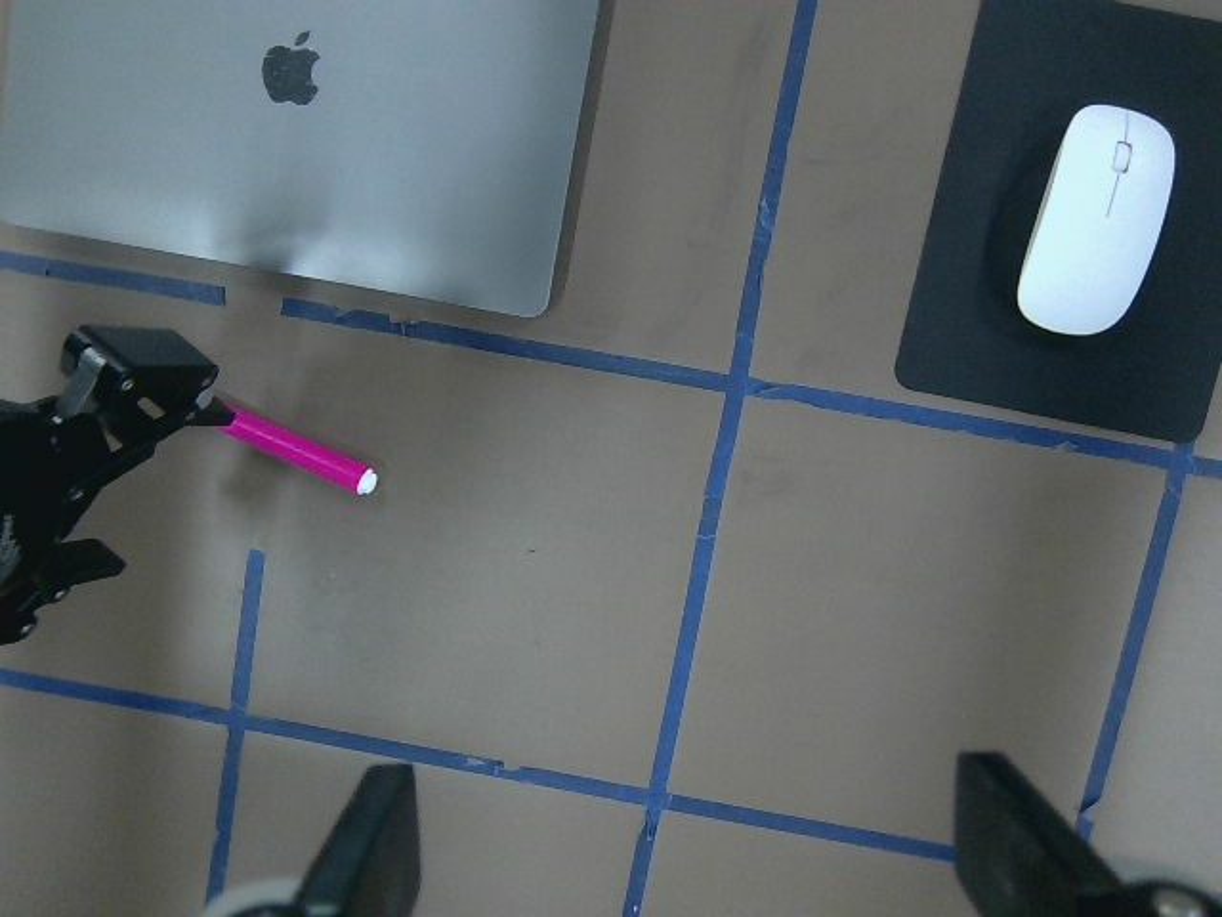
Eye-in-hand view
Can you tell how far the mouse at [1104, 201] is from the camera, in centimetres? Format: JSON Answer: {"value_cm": 43.0}
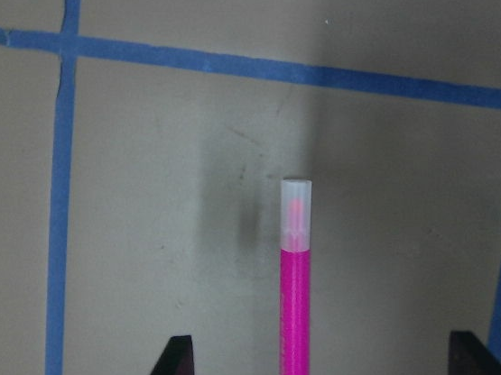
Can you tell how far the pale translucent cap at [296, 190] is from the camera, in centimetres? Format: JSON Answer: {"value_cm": 19.5}
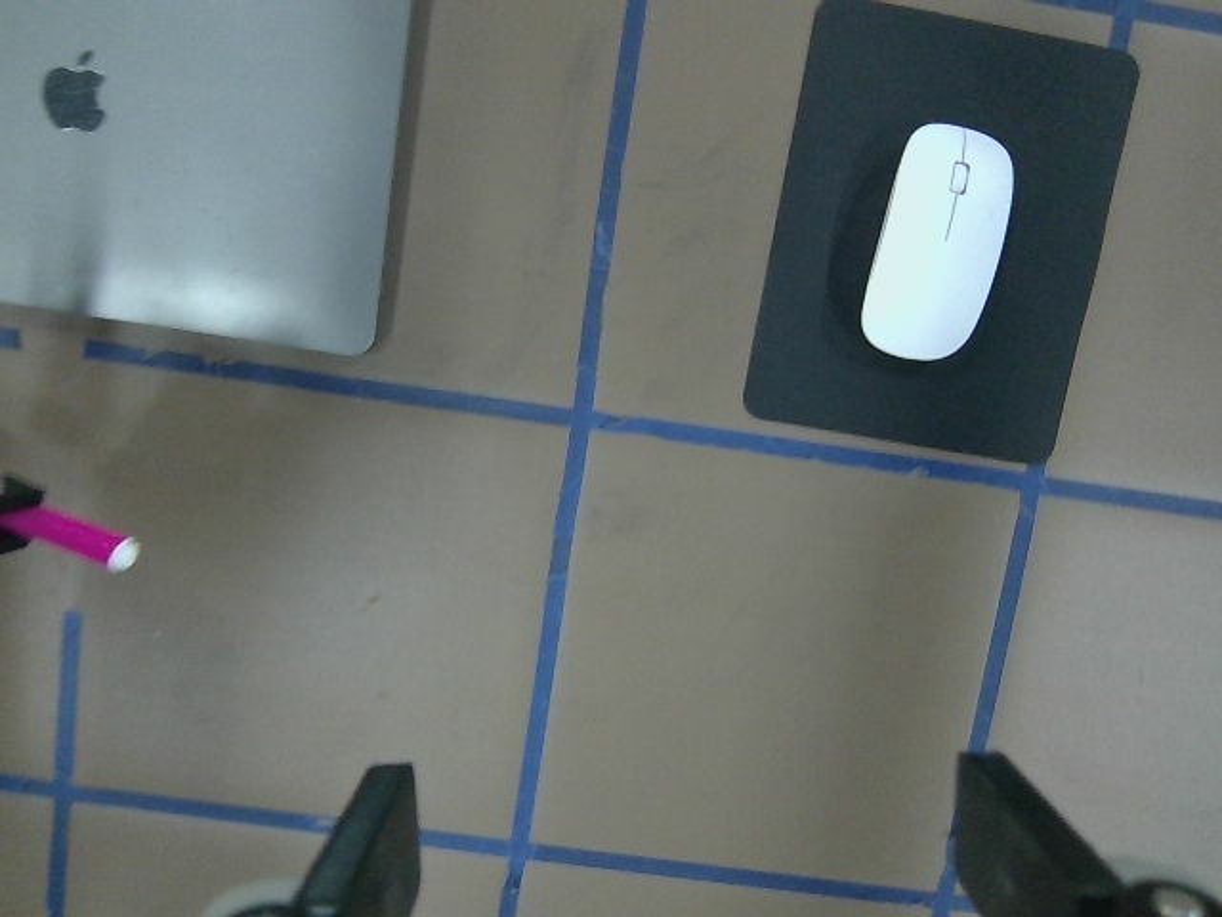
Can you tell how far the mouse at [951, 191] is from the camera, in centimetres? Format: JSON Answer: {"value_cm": 41.8}
